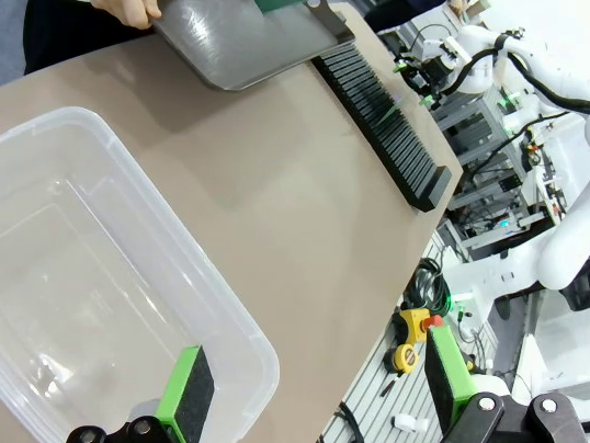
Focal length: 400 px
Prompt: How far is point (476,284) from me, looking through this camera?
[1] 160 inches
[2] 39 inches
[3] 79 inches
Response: [2] 39 inches

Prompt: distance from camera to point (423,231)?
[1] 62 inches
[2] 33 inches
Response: [2] 33 inches

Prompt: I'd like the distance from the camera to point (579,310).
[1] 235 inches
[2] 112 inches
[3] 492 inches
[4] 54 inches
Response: [2] 112 inches

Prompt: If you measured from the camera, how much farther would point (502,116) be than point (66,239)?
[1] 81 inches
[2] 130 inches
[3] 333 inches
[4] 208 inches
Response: [1] 81 inches

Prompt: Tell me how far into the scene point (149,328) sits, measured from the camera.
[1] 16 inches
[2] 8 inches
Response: [1] 16 inches

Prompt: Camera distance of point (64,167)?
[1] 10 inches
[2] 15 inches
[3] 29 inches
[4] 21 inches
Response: [2] 15 inches

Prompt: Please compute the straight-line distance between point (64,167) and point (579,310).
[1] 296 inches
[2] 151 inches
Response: [2] 151 inches

